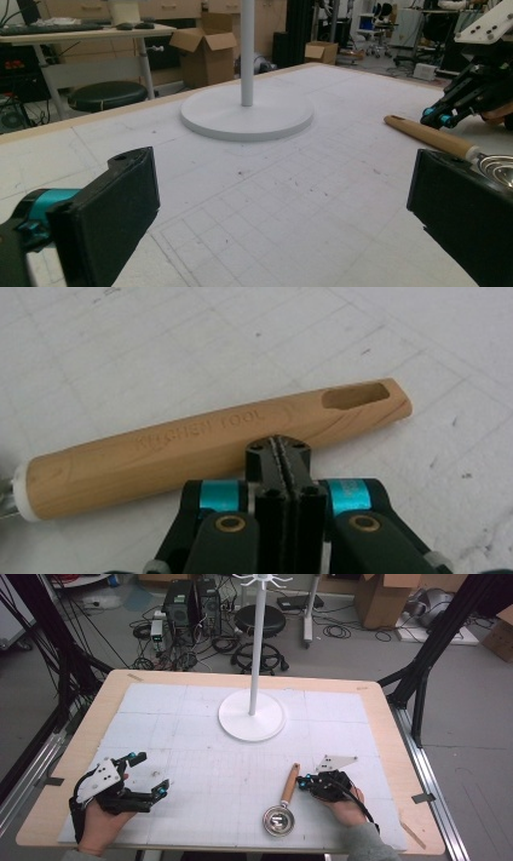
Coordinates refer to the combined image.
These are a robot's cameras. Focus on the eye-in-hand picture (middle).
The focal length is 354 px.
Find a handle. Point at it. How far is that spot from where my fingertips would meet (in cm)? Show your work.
Where the fingertips would meet: pixel (265, 474), depth ≈ 11.2 cm
Handle: pixel (220, 443), depth ≈ 9.3 cm
Forward = object depth - fingertip depth = 9.3 - 11.2 = -1.9 cm
Right of the fingertips ≈ -1.4 cm
Down from the fingertips ≈ -0.9 cm
Straight-line distance = sqrt(forward^2 + right^2 + down^2) = sqrt((-1.9)^2 + (-1.4)^2 + (-0.9)^2) = 2.5 cm
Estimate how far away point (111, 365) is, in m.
0.15
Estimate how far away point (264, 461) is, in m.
0.08
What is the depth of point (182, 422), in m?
0.10
